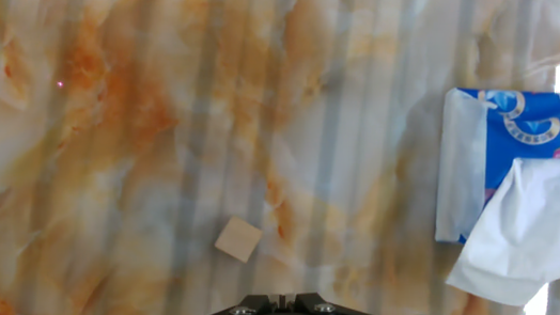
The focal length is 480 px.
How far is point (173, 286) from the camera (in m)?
0.283
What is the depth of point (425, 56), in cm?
31.1
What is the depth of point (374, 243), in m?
0.300
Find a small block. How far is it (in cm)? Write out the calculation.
Pixel: (237, 240)
Opposite edges: (223, 230), (254, 248)
Span in pixels = sqrt((254 - 223)**2 + (248 - 230)**2) = 36 px
Actual span ~ 2.0 cm
Distance = focal length * actual span / span in pixels = 480 * 2.0 / 36 = 26.7 cm
